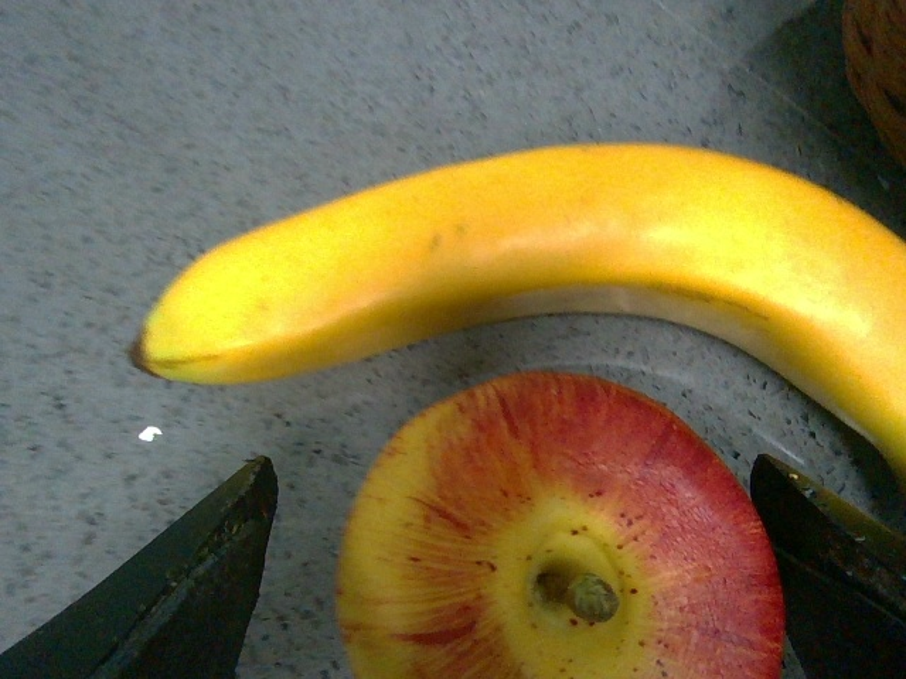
Q: How far in front of the end effector tip, along its axis, is the long curved yellow banana located at column 718, row 244 in mm?
A: 32mm
Q: Suppose you drive the end effector forward by 50mm. Would you still come up short of the wicker basket located at column 872, row 21? Write 1 for yes and 0 for no.
A: 1
Q: the move, not forward, that aims the claw at the wicker basket located at column 872, row 21 in mm?
A: right 100mm, up 70mm
Q: What's the tool-frame vertical offset between the gripper's line and the long curved yellow banana located at column 718, row 244 in mm?
A: up 30mm
